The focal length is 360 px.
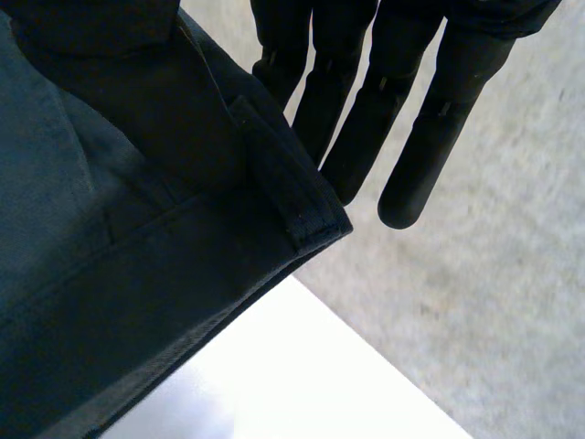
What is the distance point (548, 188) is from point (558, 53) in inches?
6.83

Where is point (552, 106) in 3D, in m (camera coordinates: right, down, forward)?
(0.344, -0.144, 0.466)

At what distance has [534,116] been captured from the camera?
0.47m

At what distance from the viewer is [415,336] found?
0.56 meters

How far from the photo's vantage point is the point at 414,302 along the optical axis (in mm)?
555

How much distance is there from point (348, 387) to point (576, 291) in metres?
0.34

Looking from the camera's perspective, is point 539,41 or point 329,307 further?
point 329,307

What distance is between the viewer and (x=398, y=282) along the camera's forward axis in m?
0.56

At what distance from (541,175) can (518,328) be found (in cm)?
21.9

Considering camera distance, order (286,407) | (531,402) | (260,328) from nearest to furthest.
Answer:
(286,407), (260,328), (531,402)

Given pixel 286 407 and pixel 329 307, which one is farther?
pixel 329 307

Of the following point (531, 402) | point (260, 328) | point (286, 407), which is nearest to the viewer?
point (286, 407)

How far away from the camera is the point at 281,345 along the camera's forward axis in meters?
0.43

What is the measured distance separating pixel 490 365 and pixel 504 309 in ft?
0.29

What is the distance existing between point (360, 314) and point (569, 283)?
29.2cm

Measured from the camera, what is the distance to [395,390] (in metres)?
0.52

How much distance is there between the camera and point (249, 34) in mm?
590

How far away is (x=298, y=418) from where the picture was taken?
354 millimetres

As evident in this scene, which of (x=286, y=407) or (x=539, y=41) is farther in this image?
(x=539, y=41)

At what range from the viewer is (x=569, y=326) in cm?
49.0

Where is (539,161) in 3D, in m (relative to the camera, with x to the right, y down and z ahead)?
(0.336, -0.074, 0.478)

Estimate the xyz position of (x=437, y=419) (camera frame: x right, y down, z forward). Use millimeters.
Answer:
(219, 300, 527)

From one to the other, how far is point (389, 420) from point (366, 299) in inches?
7.03
